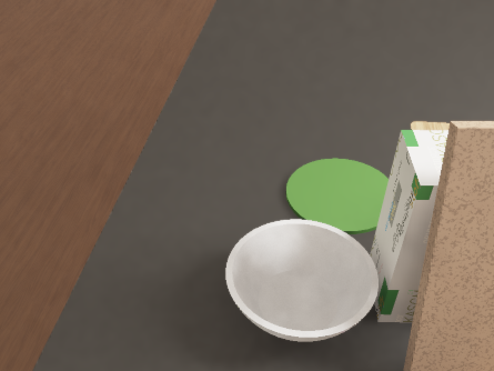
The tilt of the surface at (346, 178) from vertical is 90°.
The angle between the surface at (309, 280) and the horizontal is 0°.
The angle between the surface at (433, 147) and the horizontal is 0°.
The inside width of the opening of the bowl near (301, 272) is 9.9 cm.
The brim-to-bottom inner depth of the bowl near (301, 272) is 3.4 cm.
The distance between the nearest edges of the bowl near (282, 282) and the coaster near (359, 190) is 4.2 cm.
